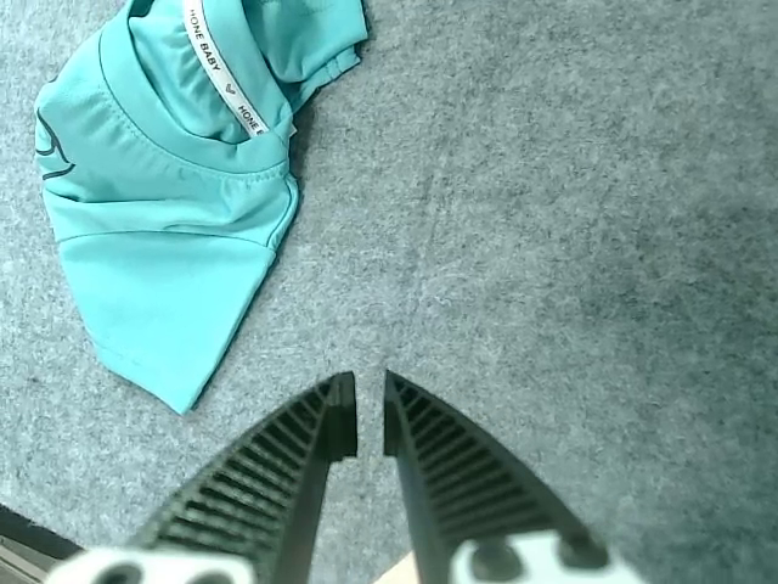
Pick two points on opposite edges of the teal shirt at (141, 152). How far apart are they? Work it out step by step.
Physical size ≈ 13.8 cm
Edges: (35, 108), (293, 216)
Size in the image = √((293 - 35)² + (216 - 108)²) = 280 px
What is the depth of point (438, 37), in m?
0.283
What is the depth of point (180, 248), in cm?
30.8
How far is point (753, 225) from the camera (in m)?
0.229
